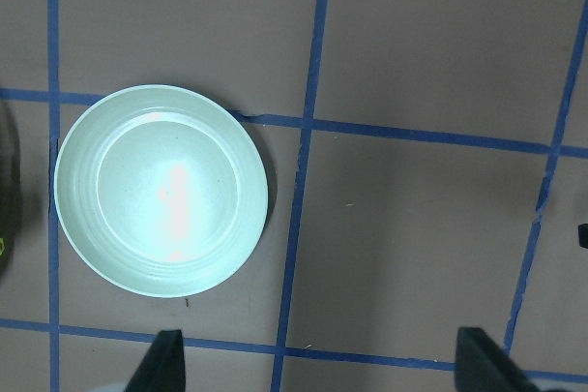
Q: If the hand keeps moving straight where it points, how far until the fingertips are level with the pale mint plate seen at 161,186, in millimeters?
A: 285mm
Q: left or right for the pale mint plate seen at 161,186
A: left
